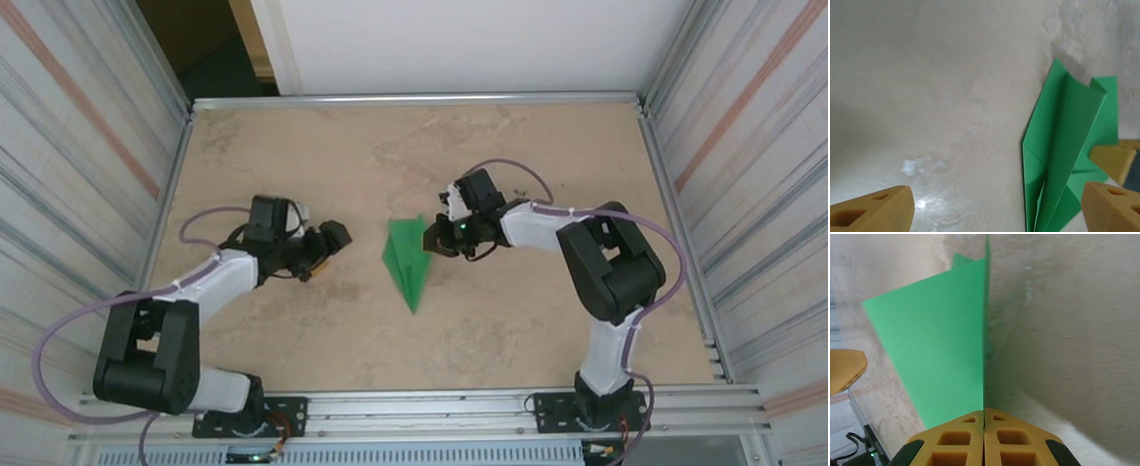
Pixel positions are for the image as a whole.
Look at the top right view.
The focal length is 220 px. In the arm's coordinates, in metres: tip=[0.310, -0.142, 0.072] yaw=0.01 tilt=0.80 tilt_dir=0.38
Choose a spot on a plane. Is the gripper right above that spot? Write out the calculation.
Plane: pixel (1063, 159)
Spot straight below the gripper: (931, 155)
Gap right in the picture ≈ 0.111 m
Gap up in the picture ≈ -0.025 m
Picture right, in the arm's axes = (cos(yaw), sin(yaw)) = (cos(0.01), sin(0.01)) = (1.000, 0.010)
Picture up, in the arm's axes = (-sin(yaw), cos(yaw)) = (-0.010, 1.000)
Move = gap right × picture right + gap up × picture up = 0.111 × (1.000, 0.010) + (-0.025) × (-0.010, 1.000) = (0.111, -0.024) m
Goal = tip + move = (0.310, -0.142) + (0.111, -0.024) = (0.421, -0.166) m
Length of the move = √(0.111² + (-0.024)²) = 0.114 m
Lined up (within 0.02 m)? 0.114 ≥ 0.02, so no
